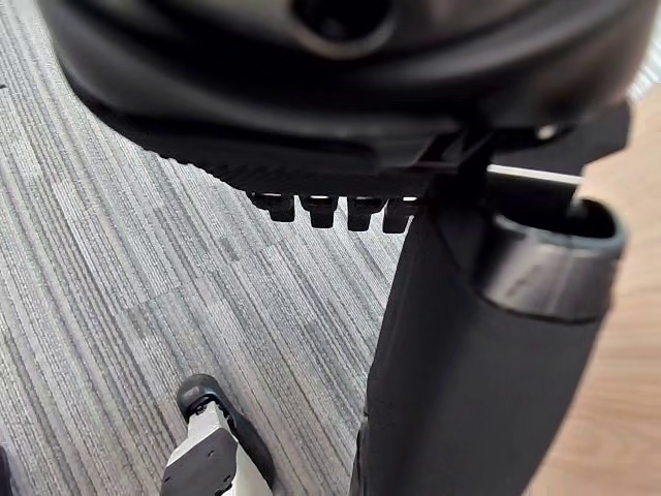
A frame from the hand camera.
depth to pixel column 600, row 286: 4.3 cm
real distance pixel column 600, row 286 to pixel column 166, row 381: 54.0 cm
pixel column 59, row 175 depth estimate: 50.9 cm
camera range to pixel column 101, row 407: 43.2 cm
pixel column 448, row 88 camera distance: 4.3 cm
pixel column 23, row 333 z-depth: 44.0 cm
